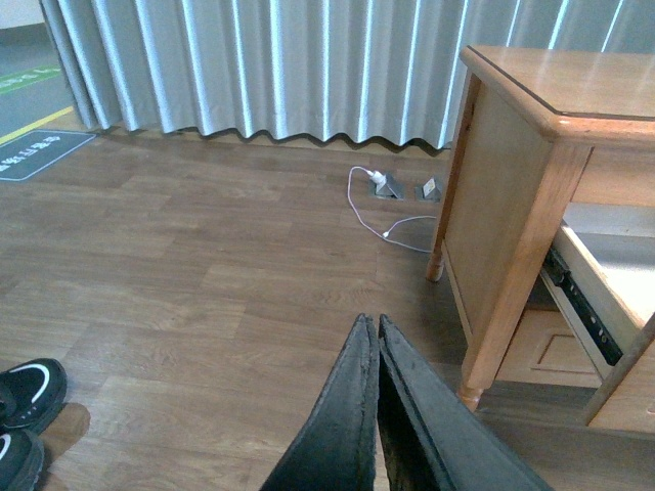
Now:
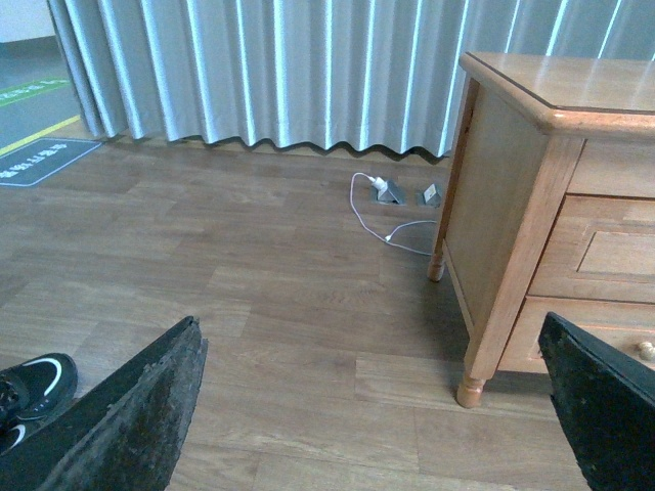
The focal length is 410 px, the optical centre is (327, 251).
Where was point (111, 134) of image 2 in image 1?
[105, 126]
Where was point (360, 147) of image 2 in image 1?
[359, 139]
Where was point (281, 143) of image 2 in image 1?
[279, 135]
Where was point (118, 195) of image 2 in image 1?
[111, 190]
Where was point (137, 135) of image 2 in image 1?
[132, 127]
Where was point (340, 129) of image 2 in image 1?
[338, 121]
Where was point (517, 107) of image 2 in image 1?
[519, 110]
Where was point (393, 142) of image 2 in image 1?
[392, 134]
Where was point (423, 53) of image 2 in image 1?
[423, 43]
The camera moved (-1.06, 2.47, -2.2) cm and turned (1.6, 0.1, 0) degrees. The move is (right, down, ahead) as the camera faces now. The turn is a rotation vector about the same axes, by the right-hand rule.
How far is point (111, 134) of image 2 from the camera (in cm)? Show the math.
In image 1: (105, 126)
Lens distortion: small
With the camera's turn undone = (105, 126) rotated by (-1.6, -0.1, 0) degrees = (106, 138)
Shift in x = 106 - 111 = -5 px, too small to triangulate
Estimated depth: about 177.5 cm
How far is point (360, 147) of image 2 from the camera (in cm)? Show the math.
In image 1: (359, 139)
Lens distortion: small
With the camera's turn undone = (359, 139) rotated by (-1.6, -0.1, 0) degrees = (358, 151)
Shift in y = 151 - 147 = 4 px, too small to triangulate
Estimated depth: about 173.0 cm
